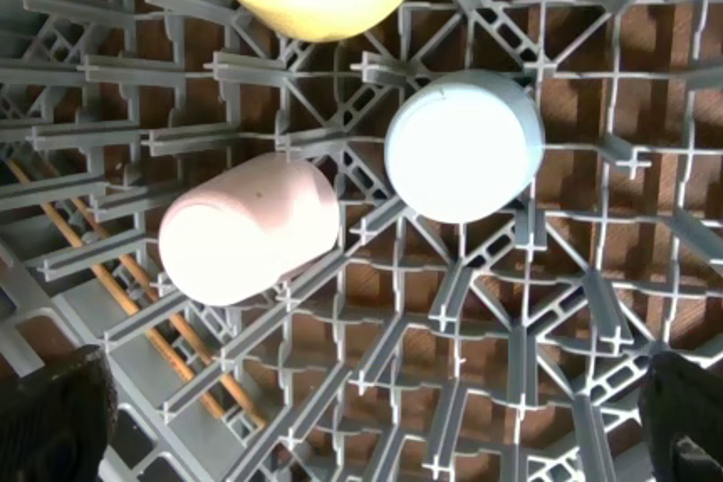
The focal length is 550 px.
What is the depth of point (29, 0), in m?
0.34
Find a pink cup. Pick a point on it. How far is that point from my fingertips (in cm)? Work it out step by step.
Where the fingertips would meet: pixel (367, 377), depth ≈ 9.5 cm
Pink cup: pixel (252, 222), depth ≈ 25.2 cm
Ahead = object depth - fingertip depth = 25.2 - 9.5 = 15.7 cm
Right of the fingertips ≈ -5.4 cm
Down from the fingertips ≈ -1.4 cm
Straight-line distance = √(ahead² + right² + down²) = √(15.7² + (-5.4)² + (-1.4)²) = 16.7 cm
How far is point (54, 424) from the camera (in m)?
0.08
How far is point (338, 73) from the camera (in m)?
0.32
